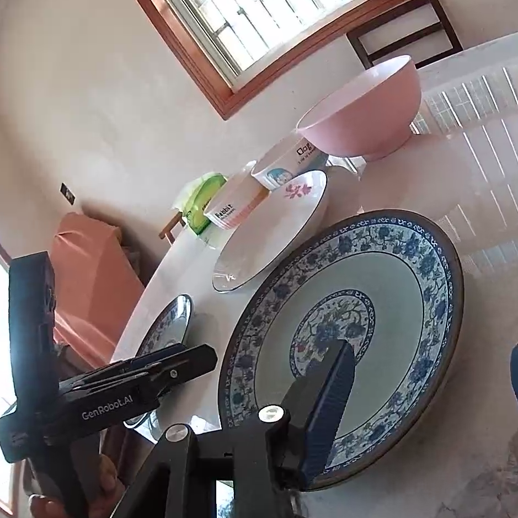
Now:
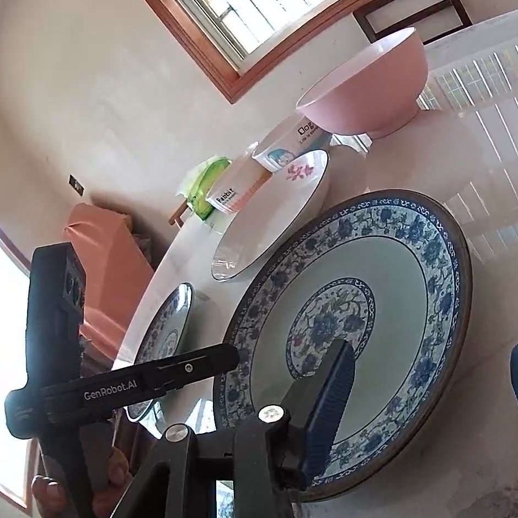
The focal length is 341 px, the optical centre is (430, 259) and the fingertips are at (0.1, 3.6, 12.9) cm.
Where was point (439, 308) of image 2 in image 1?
[434, 314]
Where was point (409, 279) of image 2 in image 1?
[406, 290]
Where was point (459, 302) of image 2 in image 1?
[453, 307]
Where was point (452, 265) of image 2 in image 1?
[445, 277]
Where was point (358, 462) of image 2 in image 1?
[364, 450]
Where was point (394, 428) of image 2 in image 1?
[396, 418]
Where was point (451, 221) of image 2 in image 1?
[445, 238]
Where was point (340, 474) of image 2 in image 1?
[347, 462]
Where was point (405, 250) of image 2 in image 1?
[402, 264]
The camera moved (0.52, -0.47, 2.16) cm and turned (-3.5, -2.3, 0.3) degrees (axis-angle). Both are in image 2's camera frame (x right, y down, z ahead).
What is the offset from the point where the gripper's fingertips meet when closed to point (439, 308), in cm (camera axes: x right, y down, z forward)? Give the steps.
In image 1: (434, 314)
Lens distortion: small
With the camera's turn undone = (434, 314) rotated by (3.5, 2.3, -0.3) degrees = (448, 293)
Shift in y = 293 - 308 = -15 px
Pixels from centre = 293 - 259 = 34 px
Depth = (focal length * move down - pixels from centre * move ahead) / shift = (341 * (-0.47) - 34 * 2.16) / (-15) = (-160.27 - 73.44) / (-15) = -233.71 / (-15) = 15.6 cm
Right of the camera = (x - centre x) * depth / focal length = (439 - 430) * 15.6 / 341 = 0.4 cm
Down from the camera = (y - centre y) * depth / focal length = (308 - 259) * 15.6 / 341 = 2.2 cm
From the fingertips = (right, down, depth) - fingertips = (0.4, 2.2, 15.6) - (0.1, 3.6, 12.9) = (0.3, -1.4, 2.7) cm
Would the fingertips close on that exact spot? no
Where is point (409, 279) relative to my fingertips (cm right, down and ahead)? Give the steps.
In image 1: (406, 290)
Lens distortion: small
With the camera's turn undone = (406, 290) rotated by (3.5, 2.3, -0.3) degrees = (420, 269)
Shift in x = 420 - 409 = 11 px
Pixels from centre = 420 - 430 = -10 px
Depth = (focal length * move right - pixels from centre * move ahead) / shift = (341 * 0.52 - (-10) * 2.16) / 11 = (177.32 - (-21.6)) / 11 = 198.92 / 11 = 18.1 cm
Right of the camera = (x - centre x) * depth / focal length = (409 - 430) * 18.1 / 341 = -1.1 cm
Down from the camera = (y - centre y) * depth / focal length = (279 - 259) * 18.1 / 341 = 1.1 cm
From the fingertips = (right, down, depth) - fingertips = (-1.1, 1.1, 18.1) - (0.1, 3.6, 12.9) = (-1.2, -2.5, 5.2) cm
Would the fingertips close on that exact spot? no
